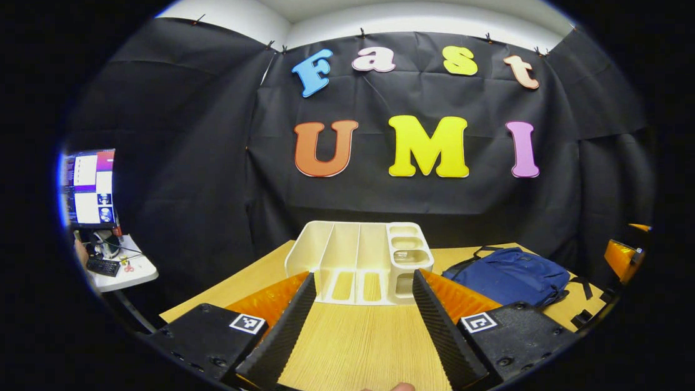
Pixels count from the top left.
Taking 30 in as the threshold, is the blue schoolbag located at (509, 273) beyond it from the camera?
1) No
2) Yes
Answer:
1
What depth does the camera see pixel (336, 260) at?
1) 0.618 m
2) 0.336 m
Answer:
1
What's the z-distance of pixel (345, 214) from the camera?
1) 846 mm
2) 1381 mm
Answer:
1
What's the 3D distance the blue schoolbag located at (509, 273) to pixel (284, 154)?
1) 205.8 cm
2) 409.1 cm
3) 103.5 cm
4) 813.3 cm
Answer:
3
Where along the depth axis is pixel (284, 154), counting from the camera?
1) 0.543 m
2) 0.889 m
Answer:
2
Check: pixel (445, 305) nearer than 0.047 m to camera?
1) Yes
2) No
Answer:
2
